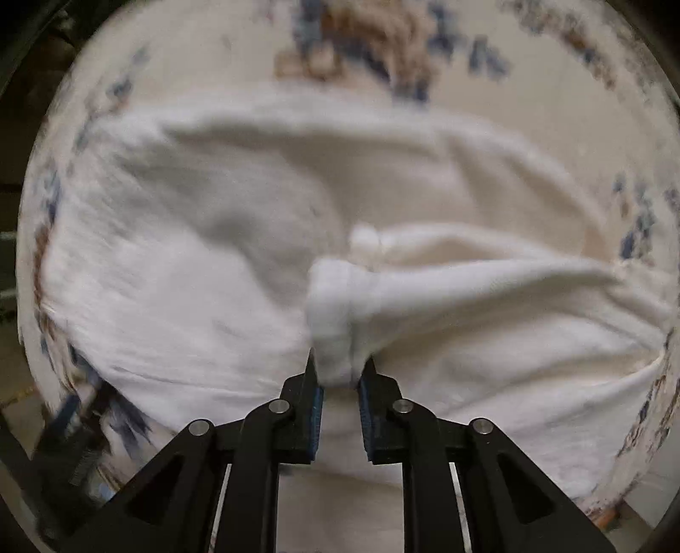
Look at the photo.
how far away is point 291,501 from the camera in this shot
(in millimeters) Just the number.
121
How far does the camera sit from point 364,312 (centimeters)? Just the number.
9.6
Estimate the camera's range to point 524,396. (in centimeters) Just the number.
10.2
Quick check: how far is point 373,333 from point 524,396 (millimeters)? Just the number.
91
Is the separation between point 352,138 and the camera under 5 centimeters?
no
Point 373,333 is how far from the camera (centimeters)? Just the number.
9.9
